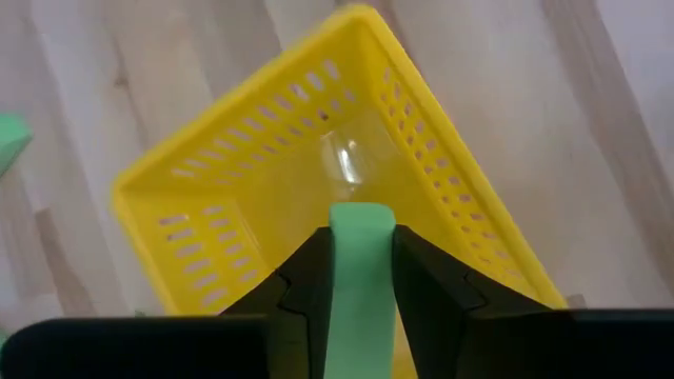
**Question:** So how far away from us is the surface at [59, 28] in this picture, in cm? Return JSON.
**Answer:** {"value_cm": 19.6}

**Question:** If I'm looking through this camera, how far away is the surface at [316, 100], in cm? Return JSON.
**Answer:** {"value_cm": 13.8}

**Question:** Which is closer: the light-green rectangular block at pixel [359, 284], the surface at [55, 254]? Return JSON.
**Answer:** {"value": "light-green rectangular block at pixel [359, 284]"}

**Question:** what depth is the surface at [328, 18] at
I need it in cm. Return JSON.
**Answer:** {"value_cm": 16.3}

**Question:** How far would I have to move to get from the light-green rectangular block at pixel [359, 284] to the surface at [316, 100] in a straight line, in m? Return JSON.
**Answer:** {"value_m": 0.075}

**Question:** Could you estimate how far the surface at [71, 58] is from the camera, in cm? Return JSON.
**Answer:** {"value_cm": 19.5}

